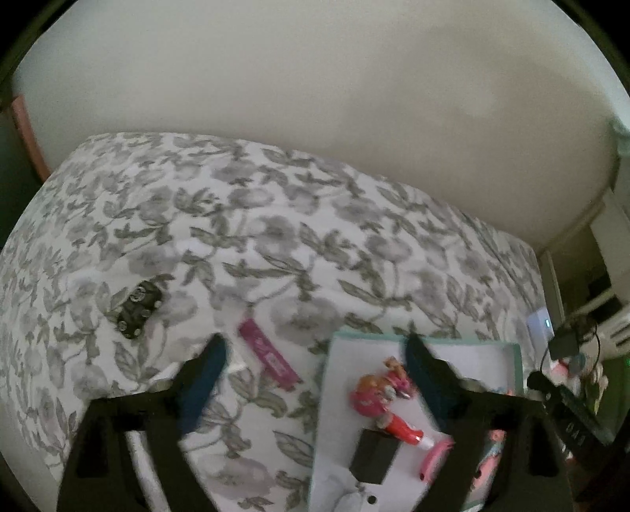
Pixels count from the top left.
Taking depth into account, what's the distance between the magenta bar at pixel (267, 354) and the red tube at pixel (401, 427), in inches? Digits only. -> 6.0
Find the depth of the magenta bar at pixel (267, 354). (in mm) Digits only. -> 229
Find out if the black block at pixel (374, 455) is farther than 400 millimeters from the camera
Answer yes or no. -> no
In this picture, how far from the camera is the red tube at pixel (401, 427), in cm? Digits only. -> 19.1
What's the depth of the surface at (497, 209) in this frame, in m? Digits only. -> 0.413
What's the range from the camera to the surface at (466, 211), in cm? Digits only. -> 44.7
